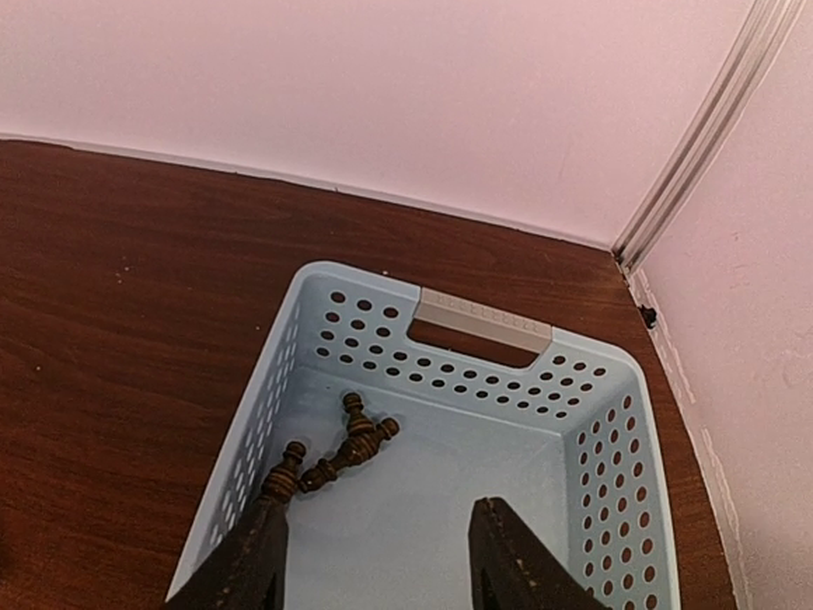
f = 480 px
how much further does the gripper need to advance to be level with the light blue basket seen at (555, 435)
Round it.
0.16 meters.

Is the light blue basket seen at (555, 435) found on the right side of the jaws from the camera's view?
Yes.

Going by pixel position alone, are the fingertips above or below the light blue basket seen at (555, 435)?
Below.

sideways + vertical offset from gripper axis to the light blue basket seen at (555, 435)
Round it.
Right: 0.12 meters; down: 0.14 meters.

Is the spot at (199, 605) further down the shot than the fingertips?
Yes.

